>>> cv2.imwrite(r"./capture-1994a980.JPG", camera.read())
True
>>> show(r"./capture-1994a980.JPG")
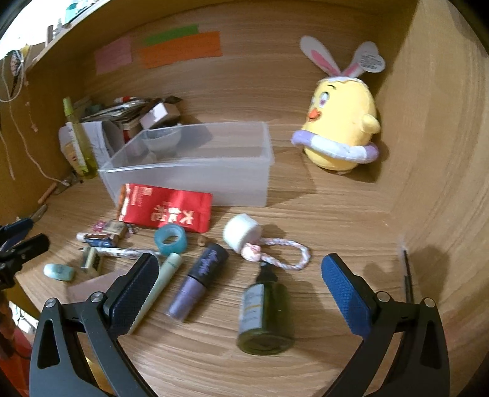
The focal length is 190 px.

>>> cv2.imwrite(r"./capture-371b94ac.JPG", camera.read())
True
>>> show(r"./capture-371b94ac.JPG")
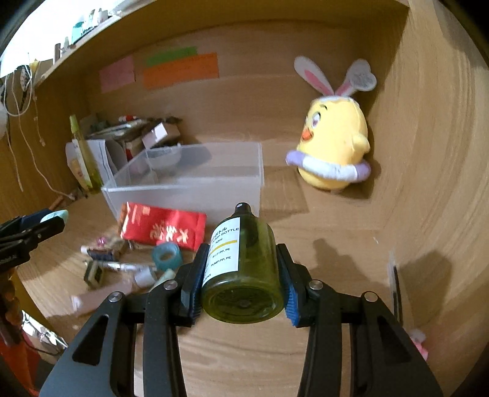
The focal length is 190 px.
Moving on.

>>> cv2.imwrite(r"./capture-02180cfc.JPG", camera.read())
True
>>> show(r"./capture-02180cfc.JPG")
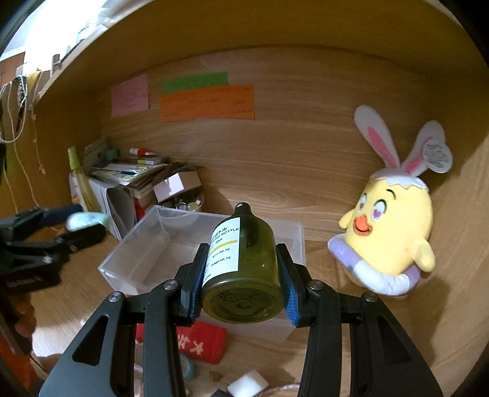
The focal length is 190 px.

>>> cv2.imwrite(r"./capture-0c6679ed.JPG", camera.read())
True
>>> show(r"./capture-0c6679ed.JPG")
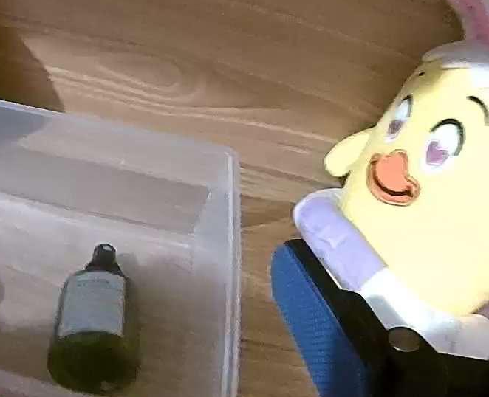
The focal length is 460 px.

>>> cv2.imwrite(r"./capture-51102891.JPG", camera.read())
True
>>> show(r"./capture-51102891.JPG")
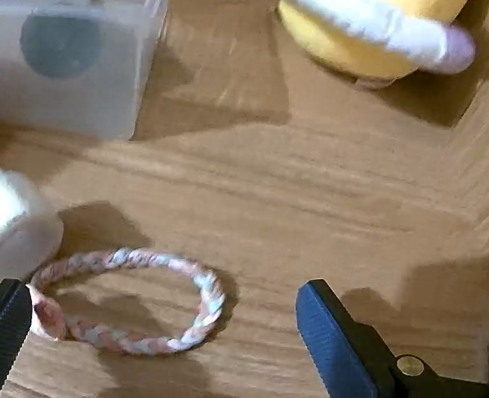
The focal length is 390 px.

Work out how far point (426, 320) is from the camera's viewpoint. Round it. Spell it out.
Sixteen centimetres
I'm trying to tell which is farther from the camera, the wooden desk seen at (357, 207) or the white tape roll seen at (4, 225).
The wooden desk
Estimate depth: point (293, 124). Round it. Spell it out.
Twenty-two centimetres
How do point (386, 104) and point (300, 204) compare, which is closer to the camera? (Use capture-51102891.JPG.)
Point (300, 204)
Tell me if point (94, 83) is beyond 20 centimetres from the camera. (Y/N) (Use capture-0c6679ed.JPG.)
Y
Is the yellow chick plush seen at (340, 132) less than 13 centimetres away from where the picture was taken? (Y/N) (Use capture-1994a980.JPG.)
N
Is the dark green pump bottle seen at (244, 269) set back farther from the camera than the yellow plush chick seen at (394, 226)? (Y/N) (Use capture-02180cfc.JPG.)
N
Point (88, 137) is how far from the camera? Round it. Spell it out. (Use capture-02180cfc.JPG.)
Thirty-nine centimetres
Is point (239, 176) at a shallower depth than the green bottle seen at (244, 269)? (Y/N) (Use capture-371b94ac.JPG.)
N
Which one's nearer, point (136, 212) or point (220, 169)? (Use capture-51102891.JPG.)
Point (136, 212)
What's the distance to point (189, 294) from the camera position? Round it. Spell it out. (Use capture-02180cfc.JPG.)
Seven centimetres
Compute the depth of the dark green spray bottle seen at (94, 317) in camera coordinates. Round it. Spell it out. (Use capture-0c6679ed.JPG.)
Nineteen centimetres
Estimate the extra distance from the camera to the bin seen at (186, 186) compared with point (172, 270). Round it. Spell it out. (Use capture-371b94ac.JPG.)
Four centimetres
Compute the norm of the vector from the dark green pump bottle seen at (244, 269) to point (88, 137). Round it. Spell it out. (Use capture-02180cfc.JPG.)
Fifty-nine centimetres
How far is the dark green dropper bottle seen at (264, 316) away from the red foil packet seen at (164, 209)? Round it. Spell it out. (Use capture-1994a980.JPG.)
Nineteen centimetres
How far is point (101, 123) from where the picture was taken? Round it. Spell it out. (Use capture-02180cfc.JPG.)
Forty-one centimetres
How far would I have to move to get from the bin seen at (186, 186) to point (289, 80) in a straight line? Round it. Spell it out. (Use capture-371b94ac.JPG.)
Thirty-two centimetres
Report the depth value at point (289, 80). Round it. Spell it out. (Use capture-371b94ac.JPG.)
Thirty-four centimetres
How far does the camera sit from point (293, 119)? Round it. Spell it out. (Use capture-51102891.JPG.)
Twenty-two centimetres
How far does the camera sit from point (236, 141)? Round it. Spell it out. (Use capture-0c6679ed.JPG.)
Thirty-seven centimetres
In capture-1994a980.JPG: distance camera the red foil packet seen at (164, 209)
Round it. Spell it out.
Twenty-four centimetres
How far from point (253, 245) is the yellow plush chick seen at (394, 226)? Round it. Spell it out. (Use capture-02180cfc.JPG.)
Twenty centimetres
